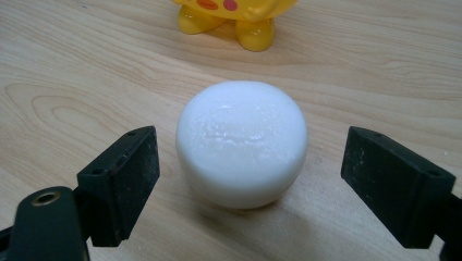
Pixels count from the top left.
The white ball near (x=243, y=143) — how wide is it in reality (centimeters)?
Just about 5.9 centimeters.
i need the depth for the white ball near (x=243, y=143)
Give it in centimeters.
It's about 10.6 centimeters away.
